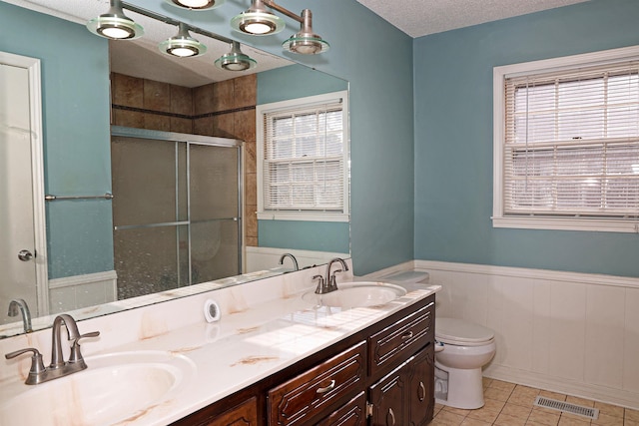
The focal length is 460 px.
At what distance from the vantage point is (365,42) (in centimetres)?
305

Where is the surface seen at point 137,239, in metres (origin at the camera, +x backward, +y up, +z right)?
(-1.66, -0.10, -0.66)

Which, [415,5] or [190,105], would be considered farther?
[415,5]

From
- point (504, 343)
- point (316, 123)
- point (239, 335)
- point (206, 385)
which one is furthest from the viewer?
point (504, 343)

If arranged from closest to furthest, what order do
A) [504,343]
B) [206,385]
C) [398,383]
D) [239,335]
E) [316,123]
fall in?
1. [206,385]
2. [239,335]
3. [398,383]
4. [316,123]
5. [504,343]

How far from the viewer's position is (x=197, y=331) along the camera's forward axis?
173 cm

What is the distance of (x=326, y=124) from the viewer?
2684 millimetres

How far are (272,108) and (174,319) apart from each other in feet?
3.71

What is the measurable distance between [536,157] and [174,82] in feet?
8.39

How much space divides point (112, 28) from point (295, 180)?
3.79 ft

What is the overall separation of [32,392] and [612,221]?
320 cm

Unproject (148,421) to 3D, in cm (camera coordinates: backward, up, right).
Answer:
(-103, -47, -38)

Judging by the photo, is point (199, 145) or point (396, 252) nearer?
point (199, 145)

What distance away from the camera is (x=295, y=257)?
2469 millimetres

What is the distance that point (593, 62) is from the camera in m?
3.00

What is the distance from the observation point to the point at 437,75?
3596mm

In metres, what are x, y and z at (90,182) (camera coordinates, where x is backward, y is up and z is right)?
(-1.52, 0.10, -0.76)

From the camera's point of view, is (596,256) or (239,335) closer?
(239,335)

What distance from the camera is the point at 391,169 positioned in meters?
3.40

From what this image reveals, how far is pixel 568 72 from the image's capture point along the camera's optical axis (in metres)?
3.11

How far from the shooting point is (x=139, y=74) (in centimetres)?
167

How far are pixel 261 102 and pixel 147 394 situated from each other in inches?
55.5

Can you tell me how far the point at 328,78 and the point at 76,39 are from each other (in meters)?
1.49
